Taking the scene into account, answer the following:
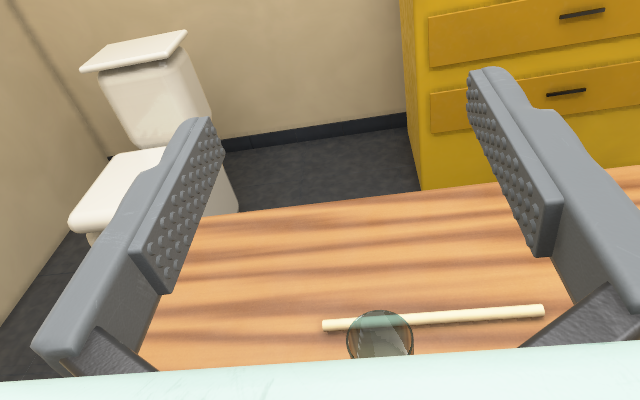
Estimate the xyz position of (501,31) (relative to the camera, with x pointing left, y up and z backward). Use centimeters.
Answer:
(-55.1, 51.1, -124.1)

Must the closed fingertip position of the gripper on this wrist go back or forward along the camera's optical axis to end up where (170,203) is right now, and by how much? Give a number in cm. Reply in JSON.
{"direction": "back", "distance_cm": 3.0}

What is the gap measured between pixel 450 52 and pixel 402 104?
756 mm

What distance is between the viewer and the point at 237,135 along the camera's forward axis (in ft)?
7.235

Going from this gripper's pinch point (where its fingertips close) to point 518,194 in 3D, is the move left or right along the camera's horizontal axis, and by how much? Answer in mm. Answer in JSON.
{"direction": "right", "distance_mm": 37}

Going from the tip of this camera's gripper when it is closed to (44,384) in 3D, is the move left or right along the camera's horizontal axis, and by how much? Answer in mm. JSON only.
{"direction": "left", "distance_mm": 38}

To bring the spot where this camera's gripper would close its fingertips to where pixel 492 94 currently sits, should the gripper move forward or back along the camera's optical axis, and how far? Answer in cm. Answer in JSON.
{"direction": "back", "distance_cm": 2.5}

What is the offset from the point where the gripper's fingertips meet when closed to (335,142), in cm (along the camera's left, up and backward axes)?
(-7.5, 27.2, -199.7)

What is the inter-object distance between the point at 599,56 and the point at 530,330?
132.2 centimetres

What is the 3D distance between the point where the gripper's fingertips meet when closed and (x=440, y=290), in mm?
280

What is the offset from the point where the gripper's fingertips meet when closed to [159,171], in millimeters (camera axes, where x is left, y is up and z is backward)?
(48, -20, 22)

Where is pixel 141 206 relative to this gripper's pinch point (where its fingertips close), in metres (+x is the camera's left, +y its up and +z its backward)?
(0.049, -0.029, 0.033)

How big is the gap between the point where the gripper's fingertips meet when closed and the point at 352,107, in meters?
1.991

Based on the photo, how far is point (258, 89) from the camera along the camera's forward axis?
202.6 centimetres

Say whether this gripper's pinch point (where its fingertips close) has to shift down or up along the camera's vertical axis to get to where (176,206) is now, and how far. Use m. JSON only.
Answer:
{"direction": "down", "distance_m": 0.029}

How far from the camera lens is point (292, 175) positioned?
1979 millimetres

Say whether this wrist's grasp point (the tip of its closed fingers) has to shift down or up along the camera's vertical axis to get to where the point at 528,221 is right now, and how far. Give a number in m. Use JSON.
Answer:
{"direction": "down", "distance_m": 0.032}

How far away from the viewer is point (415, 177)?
5.865 feet

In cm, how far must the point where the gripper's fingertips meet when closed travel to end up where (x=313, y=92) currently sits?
195.8

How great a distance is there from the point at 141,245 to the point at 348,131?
209.7cm
